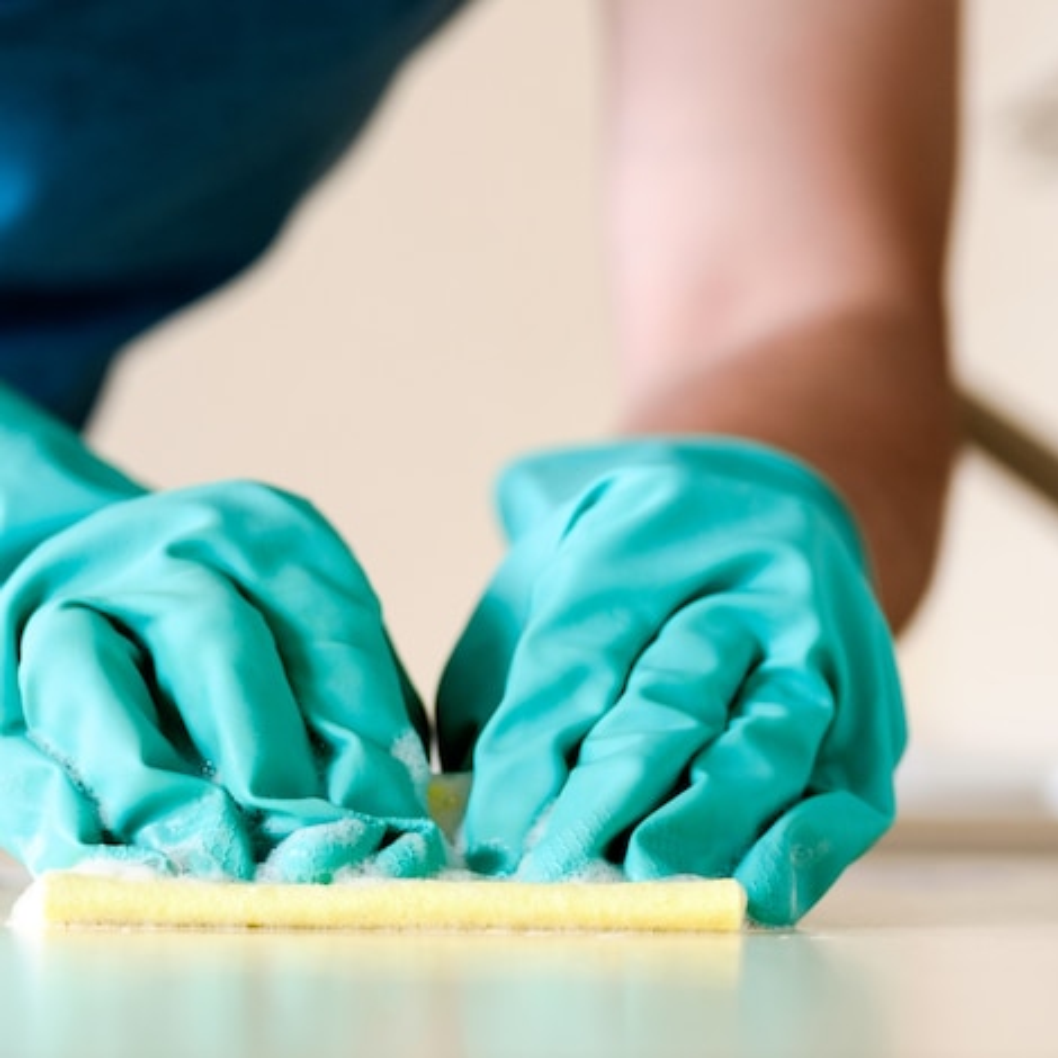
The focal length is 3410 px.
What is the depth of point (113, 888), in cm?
70.7
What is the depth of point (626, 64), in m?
1.152
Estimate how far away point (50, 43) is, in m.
1.058
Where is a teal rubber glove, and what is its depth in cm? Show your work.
Pixel: (676, 676)
Endpoints: (568, 451), (788, 919)
Span in pixels = √((788 - 568)² + (919 - 451)²) = 517 px
Physical span ≈ 12.0 cm
Depth = focal length × physical span / span in pixels = 3410 × 12.0 / 517 = 79.1 cm
